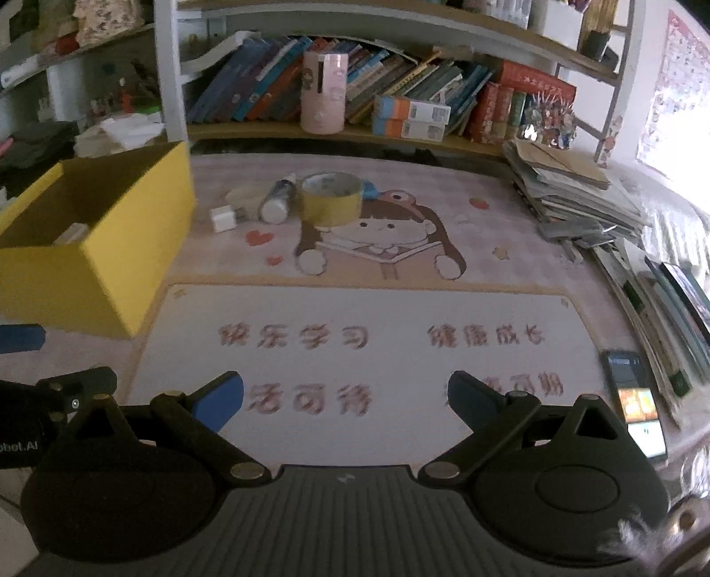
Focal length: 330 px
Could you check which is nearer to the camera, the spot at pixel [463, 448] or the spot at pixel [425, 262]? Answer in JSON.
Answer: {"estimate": "spot at pixel [463, 448]"}
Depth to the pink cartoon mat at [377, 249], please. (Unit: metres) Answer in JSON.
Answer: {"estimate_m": 0.402}
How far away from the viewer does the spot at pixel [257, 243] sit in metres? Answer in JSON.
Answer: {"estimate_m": 0.394}
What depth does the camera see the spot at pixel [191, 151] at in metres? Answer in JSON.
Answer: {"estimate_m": 0.620}
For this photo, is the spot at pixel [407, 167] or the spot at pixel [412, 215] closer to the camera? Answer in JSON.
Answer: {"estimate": "spot at pixel [412, 215]"}
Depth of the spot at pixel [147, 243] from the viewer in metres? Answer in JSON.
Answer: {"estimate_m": 0.297}
